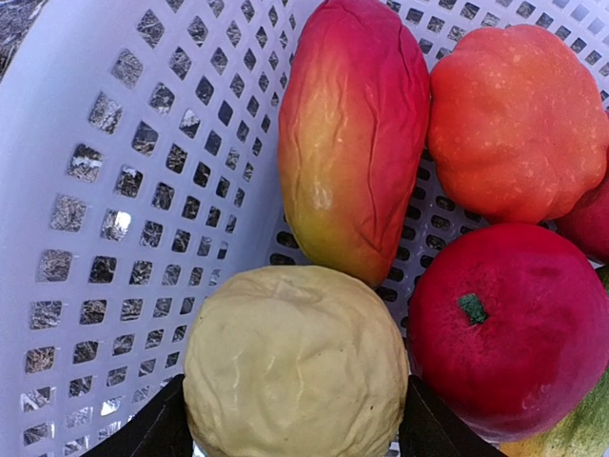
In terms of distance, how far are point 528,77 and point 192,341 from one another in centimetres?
12.7

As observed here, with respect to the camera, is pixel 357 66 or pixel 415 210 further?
pixel 415 210

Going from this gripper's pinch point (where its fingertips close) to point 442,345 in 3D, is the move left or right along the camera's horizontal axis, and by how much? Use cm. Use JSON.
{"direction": "right", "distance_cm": 4.1}

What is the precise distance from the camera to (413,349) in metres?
0.091

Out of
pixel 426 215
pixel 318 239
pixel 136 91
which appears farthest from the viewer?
pixel 426 215

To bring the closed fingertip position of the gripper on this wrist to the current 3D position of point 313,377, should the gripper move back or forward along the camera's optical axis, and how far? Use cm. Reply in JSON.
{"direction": "back", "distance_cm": 2.8}

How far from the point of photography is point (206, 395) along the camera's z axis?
67 mm

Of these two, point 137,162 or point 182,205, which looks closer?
point 137,162

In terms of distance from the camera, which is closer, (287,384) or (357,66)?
(287,384)

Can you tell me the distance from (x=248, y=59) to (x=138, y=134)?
4.8cm

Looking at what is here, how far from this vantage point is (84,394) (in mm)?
61

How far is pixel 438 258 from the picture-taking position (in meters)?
0.095

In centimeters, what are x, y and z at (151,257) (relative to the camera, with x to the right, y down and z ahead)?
(-3.7, 0.7, 7.8)

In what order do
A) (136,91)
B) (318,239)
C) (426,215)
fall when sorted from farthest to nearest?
(426,215)
(318,239)
(136,91)

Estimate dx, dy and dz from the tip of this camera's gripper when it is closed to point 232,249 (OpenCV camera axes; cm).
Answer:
(-2.4, -4.4, 2.8)

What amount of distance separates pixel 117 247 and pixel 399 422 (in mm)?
87

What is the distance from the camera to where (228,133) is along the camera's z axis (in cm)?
9.5

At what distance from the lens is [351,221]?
9.8cm

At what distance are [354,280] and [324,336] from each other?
2.6 cm

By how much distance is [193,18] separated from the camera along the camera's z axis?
0.062m

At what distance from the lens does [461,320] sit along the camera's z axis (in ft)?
0.260

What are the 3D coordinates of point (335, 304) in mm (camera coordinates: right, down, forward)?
(10, 18, 78)

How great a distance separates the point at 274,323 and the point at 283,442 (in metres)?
0.028

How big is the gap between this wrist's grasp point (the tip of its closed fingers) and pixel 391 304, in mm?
62

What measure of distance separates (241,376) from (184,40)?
3.01 inches

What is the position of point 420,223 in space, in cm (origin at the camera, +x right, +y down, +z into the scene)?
(5.5, -0.3, 13.8)

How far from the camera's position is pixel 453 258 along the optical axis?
8.8 centimetres
